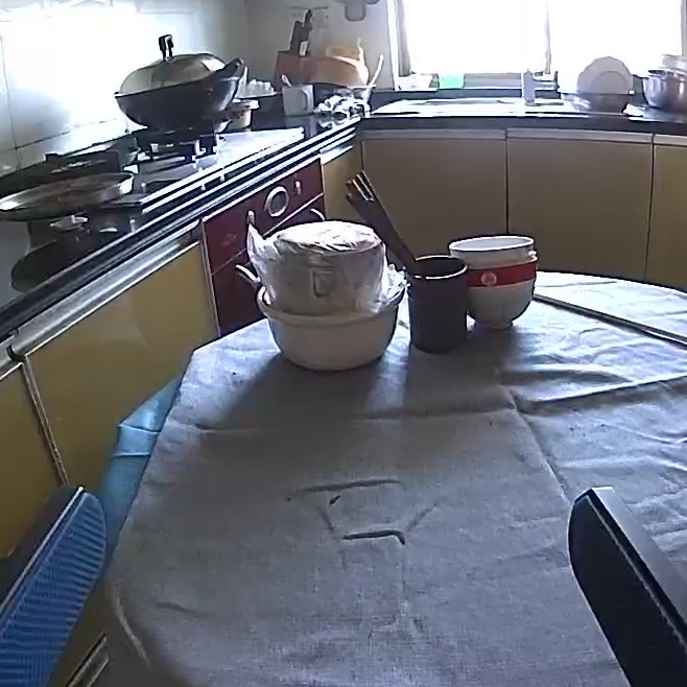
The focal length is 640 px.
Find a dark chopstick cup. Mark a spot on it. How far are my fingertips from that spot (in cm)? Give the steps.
Where the fingertips would meet: at (330, 488), depth: about 13.1 cm
Dark chopstick cup: at (440, 284), depth: about 78.2 cm
Ahead = object depth - fingertip depth = 78.2 - 13.1 = 65.1 cm
Right of the fingertips: about 13.3 cm
Down from the fingertips: about -8.0 cm
Distance = sqrt(ahead^2 + right^2 + down^2) = sqrt(65.1^2 + 13.3^2 + (-8.0)^2) = 66.9 cm
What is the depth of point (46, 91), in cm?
135.7
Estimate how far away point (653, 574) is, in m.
0.083
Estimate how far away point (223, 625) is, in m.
0.431
